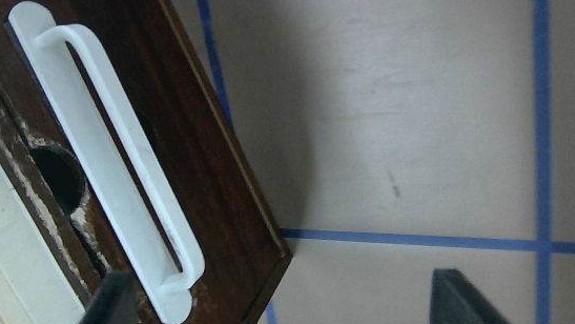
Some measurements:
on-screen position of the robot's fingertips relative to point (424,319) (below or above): above
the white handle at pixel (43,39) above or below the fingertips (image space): above
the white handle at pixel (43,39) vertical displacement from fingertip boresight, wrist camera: 79 millimeters up
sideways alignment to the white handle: 123 millimeters to the left
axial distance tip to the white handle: 120 millimeters
